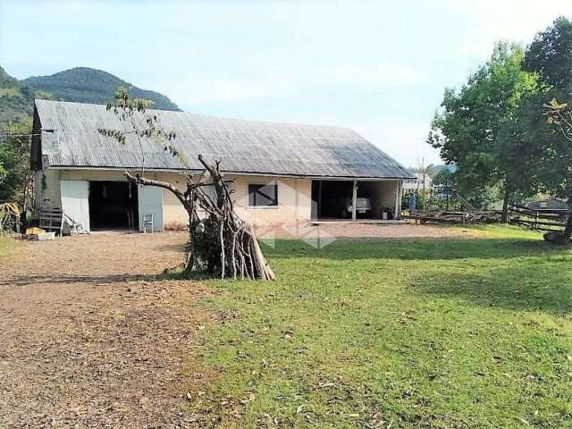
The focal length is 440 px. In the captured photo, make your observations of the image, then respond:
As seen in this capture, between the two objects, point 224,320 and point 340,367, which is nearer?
point 340,367

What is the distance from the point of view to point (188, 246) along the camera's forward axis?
9.55 m

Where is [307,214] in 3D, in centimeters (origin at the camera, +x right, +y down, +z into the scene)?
(107, -2, 2142)

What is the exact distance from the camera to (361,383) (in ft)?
13.7

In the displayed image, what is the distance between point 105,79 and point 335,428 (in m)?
62.1

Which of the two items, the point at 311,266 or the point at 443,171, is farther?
the point at 443,171

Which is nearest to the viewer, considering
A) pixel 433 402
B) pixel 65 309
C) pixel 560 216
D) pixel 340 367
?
pixel 433 402

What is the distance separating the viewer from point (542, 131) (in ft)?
43.4

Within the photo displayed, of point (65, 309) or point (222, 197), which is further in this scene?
point (222, 197)

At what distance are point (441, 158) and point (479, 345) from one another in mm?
23347

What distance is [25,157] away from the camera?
23906 mm

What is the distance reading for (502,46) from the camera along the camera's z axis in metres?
24.5

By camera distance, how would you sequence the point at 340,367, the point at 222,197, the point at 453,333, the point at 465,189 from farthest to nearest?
the point at 465,189
the point at 222,197
the point at 453,333
the point at 340,367

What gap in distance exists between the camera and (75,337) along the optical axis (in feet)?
17.8

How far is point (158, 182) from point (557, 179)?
1177 centimetres

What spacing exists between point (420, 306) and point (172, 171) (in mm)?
13402

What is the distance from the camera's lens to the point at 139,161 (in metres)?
18.1

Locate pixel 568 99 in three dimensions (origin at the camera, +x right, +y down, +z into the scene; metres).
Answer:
(8.35, -3.39, 12.91)

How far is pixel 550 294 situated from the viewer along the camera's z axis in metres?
7.54

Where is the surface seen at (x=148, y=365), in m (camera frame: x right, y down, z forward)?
(-1.45, 1.60, 4.62)

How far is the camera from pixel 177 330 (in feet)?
18.7

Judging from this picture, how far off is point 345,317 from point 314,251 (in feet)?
20.8

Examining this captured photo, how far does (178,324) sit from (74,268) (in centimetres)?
520
